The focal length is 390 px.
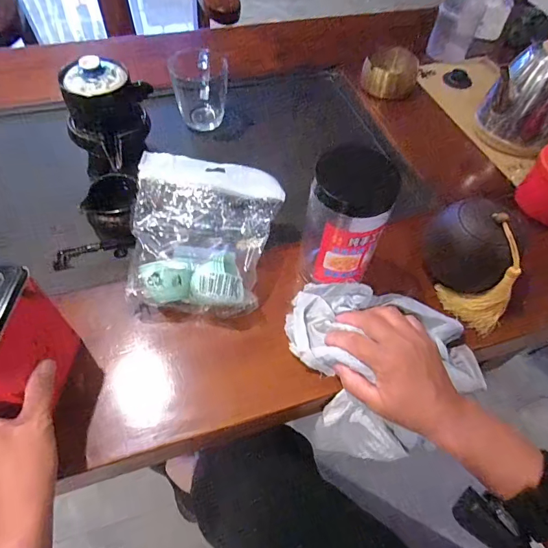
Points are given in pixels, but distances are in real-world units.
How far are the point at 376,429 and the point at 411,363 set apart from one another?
8.9 centimetres

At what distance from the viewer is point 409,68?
0.72 metres

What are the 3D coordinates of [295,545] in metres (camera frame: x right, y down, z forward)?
(0.028, 0.349, 0.507)

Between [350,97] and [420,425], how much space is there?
1.933 ft

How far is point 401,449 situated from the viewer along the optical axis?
1.350 ft

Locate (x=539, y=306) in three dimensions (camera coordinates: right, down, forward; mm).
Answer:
(712, 86, 1056)

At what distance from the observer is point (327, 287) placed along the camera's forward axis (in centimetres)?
45.5

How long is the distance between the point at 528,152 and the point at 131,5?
4.398ft

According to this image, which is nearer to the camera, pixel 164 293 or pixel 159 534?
pixel 164 293

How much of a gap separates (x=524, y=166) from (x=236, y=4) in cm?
88.6

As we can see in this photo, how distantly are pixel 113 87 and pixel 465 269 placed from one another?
48.6 centimetres

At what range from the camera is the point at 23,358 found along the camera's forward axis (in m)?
0.33

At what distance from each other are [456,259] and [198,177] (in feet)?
1.07

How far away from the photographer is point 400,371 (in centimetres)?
36.9

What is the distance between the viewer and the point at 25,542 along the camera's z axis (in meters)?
0.28

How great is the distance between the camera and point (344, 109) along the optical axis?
27.78 inches

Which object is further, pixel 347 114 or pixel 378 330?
pixel 347 114

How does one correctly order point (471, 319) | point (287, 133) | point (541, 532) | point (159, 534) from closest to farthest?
point (541, 532) → point (471, 319) → point (287, 133) → point (159, 534)

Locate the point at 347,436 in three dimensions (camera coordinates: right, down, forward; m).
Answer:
(0.083, 0.183, 0.445)

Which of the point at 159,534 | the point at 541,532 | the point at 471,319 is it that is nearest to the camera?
the point at 541,532

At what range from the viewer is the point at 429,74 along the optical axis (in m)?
0.79

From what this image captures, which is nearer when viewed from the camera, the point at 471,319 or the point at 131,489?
the point at 471,319

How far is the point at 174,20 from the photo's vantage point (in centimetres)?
133.0
